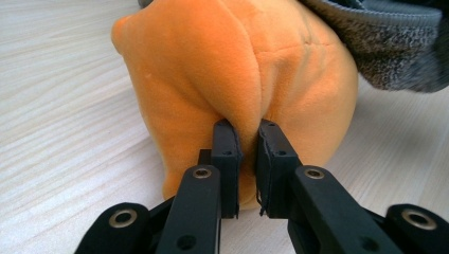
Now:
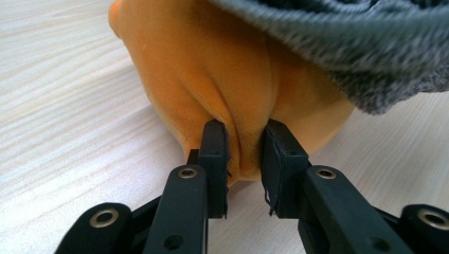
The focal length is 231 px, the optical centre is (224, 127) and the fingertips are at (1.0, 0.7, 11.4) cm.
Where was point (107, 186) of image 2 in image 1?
[102, 205]
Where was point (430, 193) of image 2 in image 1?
[415, 192]
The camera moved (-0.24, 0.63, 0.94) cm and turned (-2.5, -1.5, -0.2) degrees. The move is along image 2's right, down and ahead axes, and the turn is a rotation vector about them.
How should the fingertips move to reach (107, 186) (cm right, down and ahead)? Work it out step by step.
Same point in image 1: (102, 205)
Lens distortion: small
With the camera's turn undone = (102, 205) rotated by (2.5, 1.5, 0.2) degrees = (111, 193)
Parallax in y = 193 - 186 = 7 px, too small to triangulate
Estimated depth: about 12.9 cm
Right of the camera = (x - centre x) * depth / focal length = (107 - 224) * 12.9 / 231 = -6.5 cm
Down from the camera = (y - centre y) * depth / focal length = (186 - 127) * 12.9 / 231 = 3.3 cm
From the fingertips = (right, down, depth) - fingertips = (-6.5, 3.3, 12.9) - (1.0, 0.7, 11.4) = (-7.5, 2.6, 1.5) cm
If I closed now, would that point be between the fingertips? no
